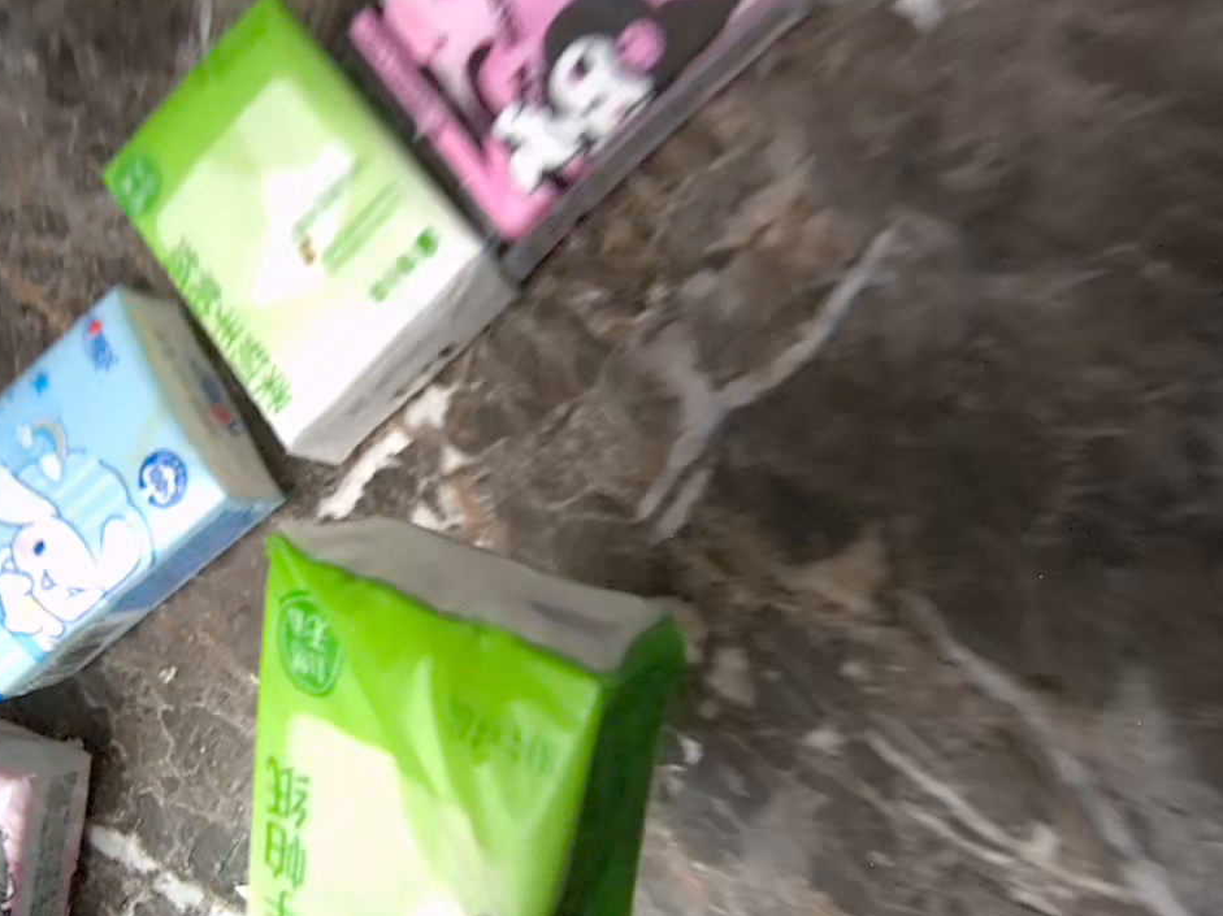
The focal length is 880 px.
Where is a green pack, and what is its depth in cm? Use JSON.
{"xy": [464, 685], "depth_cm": 9.5}
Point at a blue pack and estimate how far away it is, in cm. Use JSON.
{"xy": [100, 478], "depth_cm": 18.1}
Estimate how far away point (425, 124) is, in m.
0.165
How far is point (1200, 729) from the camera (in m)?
0.152
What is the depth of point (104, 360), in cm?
18.3
